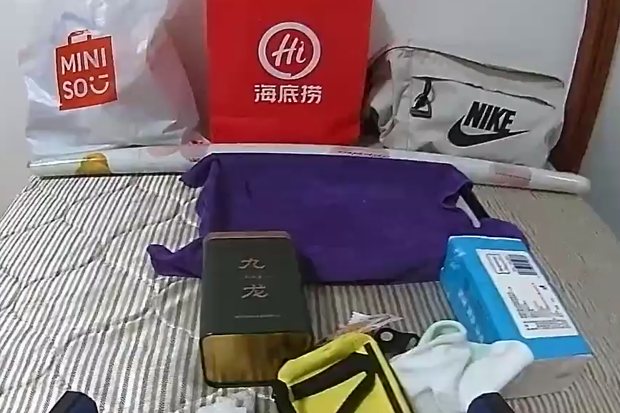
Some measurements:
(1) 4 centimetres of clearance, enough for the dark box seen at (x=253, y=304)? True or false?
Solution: False
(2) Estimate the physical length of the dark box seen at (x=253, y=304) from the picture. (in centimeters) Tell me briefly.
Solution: Roughly 12.8 centimetres at its longest.
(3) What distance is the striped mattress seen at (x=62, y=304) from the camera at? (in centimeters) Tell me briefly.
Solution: Close to 38.5 centimetres.
